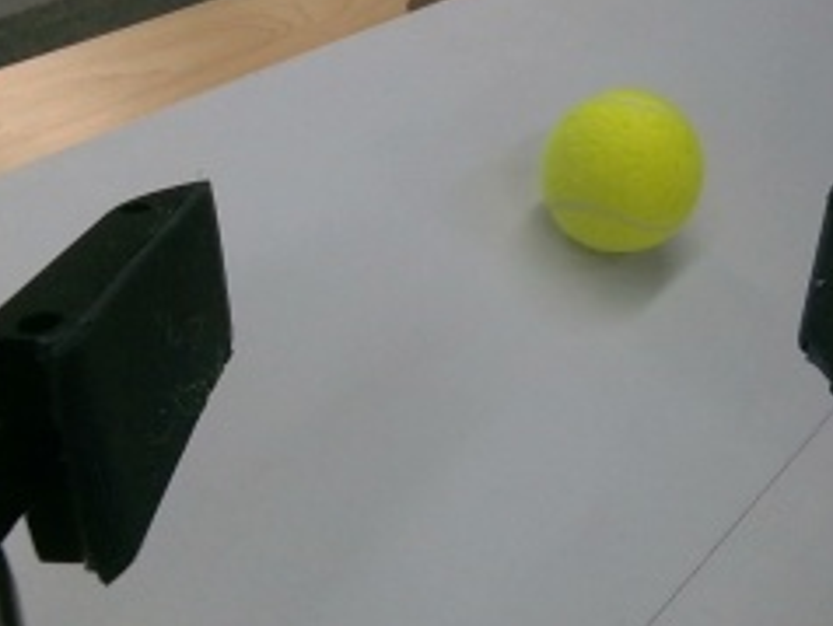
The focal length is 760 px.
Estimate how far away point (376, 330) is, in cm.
29.1
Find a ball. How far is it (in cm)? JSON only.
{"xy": [621, 169], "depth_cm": 28.5}
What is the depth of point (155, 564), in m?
0.23
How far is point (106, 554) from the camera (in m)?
0.08
